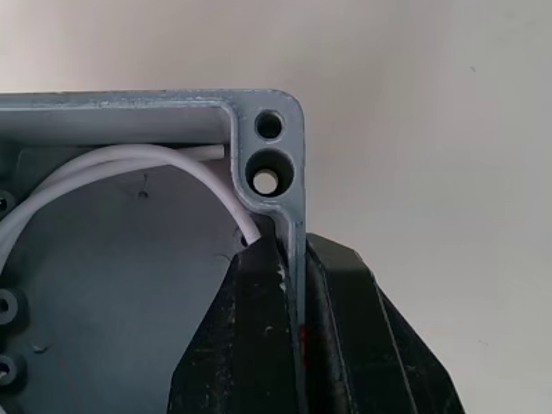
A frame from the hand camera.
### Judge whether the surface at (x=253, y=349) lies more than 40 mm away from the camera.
Yes

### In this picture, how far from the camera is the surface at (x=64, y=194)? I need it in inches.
4.4 in

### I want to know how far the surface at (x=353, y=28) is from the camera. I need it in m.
0.158 m

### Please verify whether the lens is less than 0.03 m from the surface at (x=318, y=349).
No

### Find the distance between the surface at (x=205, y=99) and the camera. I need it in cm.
8.2 cm

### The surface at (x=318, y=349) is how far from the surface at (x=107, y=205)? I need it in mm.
61 mm

